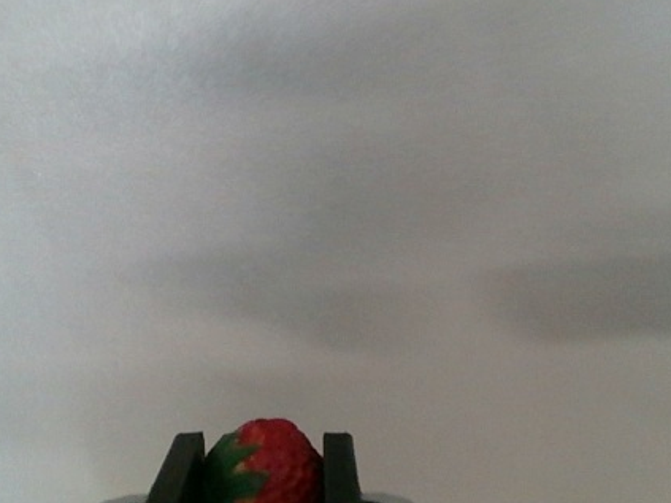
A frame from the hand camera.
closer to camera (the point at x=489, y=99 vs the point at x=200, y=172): the point at x=489, y=99
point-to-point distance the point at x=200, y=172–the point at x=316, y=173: 5 centimetres
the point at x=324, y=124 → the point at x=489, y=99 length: 6 centimetres
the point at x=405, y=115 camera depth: 22 centimetres
